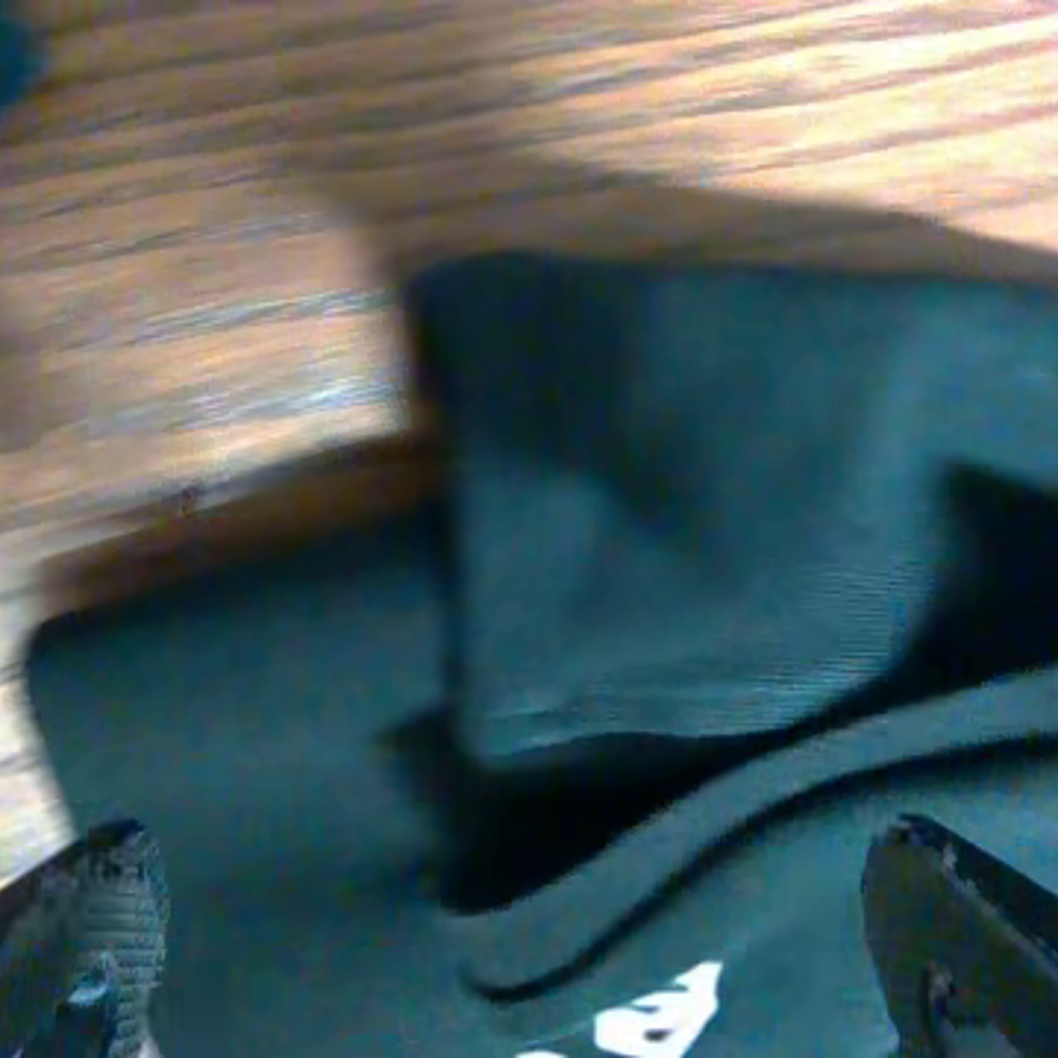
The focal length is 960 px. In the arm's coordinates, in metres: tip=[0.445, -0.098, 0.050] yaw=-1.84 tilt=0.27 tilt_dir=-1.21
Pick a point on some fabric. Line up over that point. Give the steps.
Fabric: pixel (965, 553)
Going straight down, the gripper lands at: (441, 668)
Gap right in the image ≈ 0.086 m
Gap up in the image ≈ 0.013 m
Image right, in the arm's axes = (cos(yaw), sin(yaw)) = (cos(-1.84), sin(-1.84)) = (-0.266, -0.964)
Image up, in the arm's axes = (-sin(yaw), cos(yaw)) = (0.964, -0.266)
Move = gap right · image right + gap up · image up = 0.086 · (-0.266, -0.964) + 0.013 · (0.964, -0.266) = (-0.010, -0.086) m
New position = tip + move = (0.445, -0.098) + (-0.010, -0.086) = (0.435, -0.184) m
Length of the move = √((-0.010)² + (-0.086)²) = 0.087 m
Lined up to begin with (within 0.02 m)? 0.087 ≥ 0.02, so no
